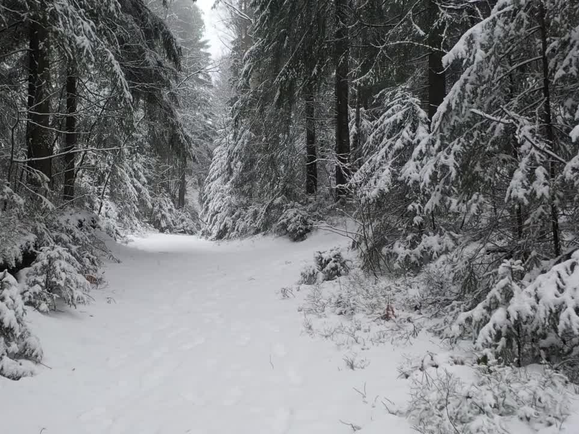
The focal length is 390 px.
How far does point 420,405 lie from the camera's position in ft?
9.29

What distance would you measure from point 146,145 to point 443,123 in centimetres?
1030

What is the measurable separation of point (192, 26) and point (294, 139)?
71.5ft

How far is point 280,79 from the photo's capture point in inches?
430

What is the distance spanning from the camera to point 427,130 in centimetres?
692

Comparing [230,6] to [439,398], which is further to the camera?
[230,6]

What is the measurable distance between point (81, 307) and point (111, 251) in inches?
207

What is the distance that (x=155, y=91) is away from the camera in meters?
9.96

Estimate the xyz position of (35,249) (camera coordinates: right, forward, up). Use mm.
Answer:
(-3640, 5289, -460)

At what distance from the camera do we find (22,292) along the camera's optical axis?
15.0 ft

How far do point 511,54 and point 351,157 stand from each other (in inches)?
235

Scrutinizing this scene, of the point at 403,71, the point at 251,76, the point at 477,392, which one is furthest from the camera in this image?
the point at 251,76

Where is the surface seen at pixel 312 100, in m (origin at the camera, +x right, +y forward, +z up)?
(0.68, 12.32, 3.68)

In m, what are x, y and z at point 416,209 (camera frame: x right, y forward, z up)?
(1.99, 6.33, 0.12)

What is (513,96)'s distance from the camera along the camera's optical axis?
14.2 feet

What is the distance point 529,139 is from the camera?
3438 mm

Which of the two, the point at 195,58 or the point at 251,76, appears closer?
the point at 251,76

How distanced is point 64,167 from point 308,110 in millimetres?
7268

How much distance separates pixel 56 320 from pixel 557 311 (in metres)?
5.24

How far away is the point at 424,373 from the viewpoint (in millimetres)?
3256

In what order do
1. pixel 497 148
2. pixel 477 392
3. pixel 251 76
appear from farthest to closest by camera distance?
pixel 251 76, pixel 497 148, pixel 477 392

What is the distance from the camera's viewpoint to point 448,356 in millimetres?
3524

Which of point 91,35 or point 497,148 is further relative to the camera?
point 91,35
